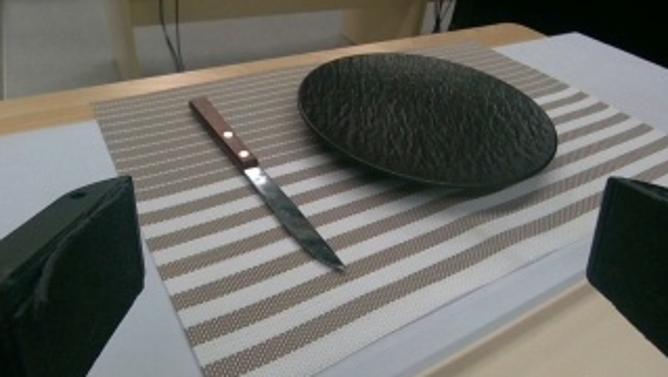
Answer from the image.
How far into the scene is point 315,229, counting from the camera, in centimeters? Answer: Approximately 28.2 cm.
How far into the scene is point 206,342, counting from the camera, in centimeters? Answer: Approximately 21.3 cm.
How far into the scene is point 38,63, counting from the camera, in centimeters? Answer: Approximately 188.5 cm.
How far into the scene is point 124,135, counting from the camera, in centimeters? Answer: Approximately 33.8 cm.
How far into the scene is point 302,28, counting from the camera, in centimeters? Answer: Approximately 246.5 cm.
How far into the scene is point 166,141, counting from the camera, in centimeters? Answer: Approximately 33.8 cm.
